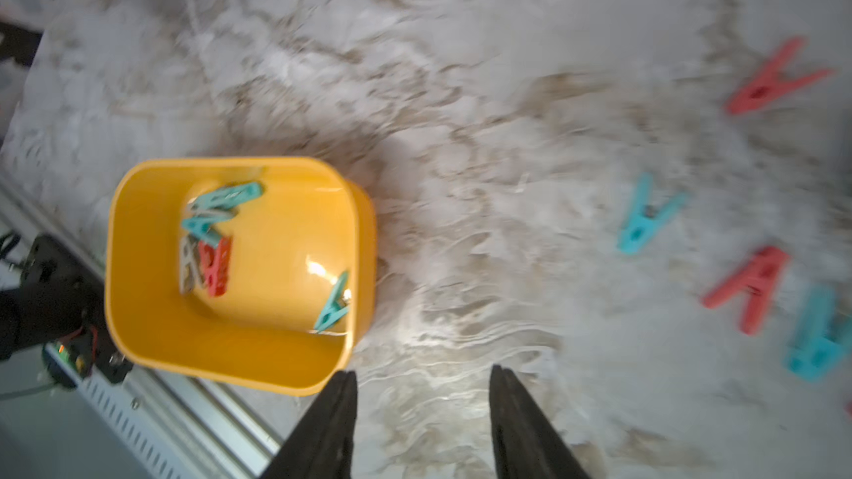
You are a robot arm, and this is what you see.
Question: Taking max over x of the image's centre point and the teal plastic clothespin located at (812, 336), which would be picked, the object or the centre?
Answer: the object

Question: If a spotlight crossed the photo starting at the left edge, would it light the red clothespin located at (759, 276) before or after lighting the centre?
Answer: after

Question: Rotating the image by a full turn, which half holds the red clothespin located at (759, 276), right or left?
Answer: right

